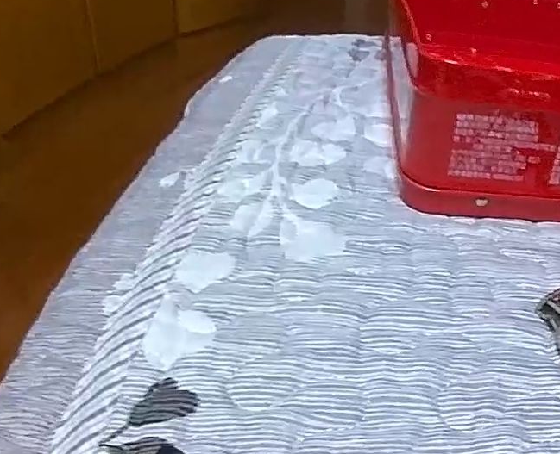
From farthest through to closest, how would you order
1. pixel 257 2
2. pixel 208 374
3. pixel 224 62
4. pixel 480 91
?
pixel 257 2, pixel 224 62, pixel 480 91, pixel 208 374

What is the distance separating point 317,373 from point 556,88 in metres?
0.134

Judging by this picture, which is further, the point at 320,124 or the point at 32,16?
the point at 32,16

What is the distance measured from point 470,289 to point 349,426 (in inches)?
2.82

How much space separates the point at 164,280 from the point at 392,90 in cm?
16.7

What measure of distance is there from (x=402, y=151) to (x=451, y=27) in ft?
0.698

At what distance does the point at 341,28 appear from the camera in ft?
6.190

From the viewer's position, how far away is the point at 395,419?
0.468 ft

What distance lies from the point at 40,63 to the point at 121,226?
1370 millimetres

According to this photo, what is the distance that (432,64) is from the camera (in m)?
0.182

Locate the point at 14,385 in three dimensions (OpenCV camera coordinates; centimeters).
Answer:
(-9.6, 5.0, 16.4)

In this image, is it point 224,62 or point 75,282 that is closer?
point 75,282

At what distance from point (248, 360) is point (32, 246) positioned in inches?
40.41

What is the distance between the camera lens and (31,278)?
97.6 cm

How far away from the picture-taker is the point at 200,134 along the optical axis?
0.284m

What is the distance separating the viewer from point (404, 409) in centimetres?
14.5

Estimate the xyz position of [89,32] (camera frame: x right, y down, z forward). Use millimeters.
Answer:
(-595, -588, 1457)

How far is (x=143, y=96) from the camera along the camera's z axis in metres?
1.499

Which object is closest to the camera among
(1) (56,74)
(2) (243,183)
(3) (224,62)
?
(2) (243,183)

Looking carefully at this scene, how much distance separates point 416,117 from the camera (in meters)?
0.199

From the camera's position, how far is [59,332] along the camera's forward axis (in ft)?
0.589

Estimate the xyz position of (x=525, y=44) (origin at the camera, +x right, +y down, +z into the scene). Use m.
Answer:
(0.184, -0.151, 0.370)

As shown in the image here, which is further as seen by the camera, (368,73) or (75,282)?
(368,73)
